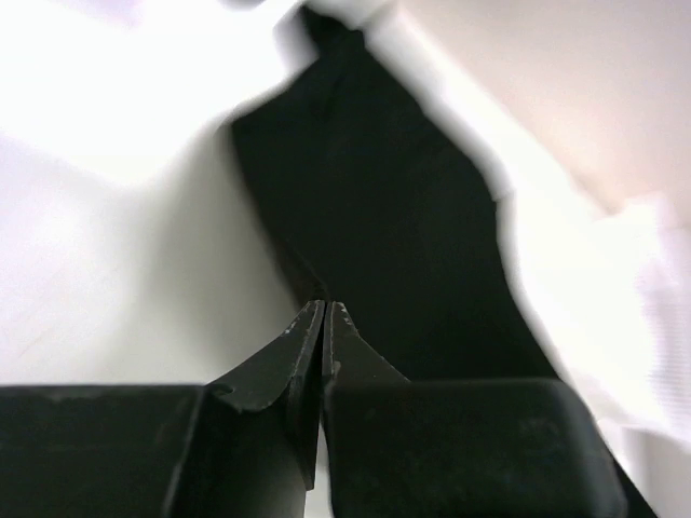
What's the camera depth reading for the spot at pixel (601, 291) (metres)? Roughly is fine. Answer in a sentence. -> From where the picture was taken, the spot at pixel (601, 291) is about 0.71 metres away.
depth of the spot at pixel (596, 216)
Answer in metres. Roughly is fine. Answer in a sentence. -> The spot at pixel (596, 216) lies at roughly 0.78 metres from the camera.
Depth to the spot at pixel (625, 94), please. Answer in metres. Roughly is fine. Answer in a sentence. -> The camera is separated from the spot at pixel (625, 94) by 0.59 metres.
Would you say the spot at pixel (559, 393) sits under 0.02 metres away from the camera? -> no
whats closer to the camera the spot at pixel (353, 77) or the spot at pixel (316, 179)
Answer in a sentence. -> Of the spot at pixel (353, 77) and the spot at pixel (316, 179), the shallower in depth is the spot at pixel (316, 179).
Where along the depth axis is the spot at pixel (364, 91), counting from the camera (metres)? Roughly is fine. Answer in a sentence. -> The camera sees the spot at pixel (364, 91) at a depth of 0.45 metres.
